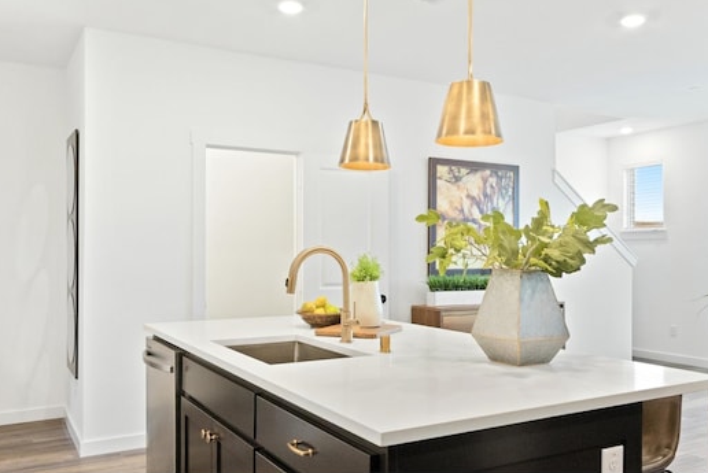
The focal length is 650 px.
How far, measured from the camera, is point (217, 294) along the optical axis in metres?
6.31

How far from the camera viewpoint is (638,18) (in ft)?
12.5

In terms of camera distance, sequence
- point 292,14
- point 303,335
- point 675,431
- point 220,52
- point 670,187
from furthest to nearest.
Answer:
point 670,187 → point 220,52 → point 292,14 → point 303,335 → point 675,431

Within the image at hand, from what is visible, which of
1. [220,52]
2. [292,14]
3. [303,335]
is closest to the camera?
[303,335]

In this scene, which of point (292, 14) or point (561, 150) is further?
point (561, 150)

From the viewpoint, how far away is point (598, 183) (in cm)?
814

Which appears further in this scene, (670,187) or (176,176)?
(670,187)

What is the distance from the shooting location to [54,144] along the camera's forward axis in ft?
16.8

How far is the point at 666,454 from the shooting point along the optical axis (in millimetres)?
2081

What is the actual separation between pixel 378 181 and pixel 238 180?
1918 mm

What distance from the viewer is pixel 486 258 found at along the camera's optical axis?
6.13ft

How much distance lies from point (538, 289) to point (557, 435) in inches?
18.2

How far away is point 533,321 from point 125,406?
10.8 feet

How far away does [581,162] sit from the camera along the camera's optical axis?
8027 mm

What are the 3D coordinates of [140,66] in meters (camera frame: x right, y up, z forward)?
(-1.41, 1.13, 4.37)

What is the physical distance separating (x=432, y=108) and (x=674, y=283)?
3858 mm

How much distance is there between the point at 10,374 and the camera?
4962 millimetres

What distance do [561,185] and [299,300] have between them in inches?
115

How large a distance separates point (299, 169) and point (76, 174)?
152cm

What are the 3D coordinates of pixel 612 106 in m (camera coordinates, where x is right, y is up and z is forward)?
(2.54, 1.28, 6.24)

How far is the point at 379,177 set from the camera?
513 centimetres

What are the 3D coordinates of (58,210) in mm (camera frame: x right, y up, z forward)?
(-2283, 201, 5121)

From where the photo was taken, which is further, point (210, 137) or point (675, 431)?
point (210, 137)
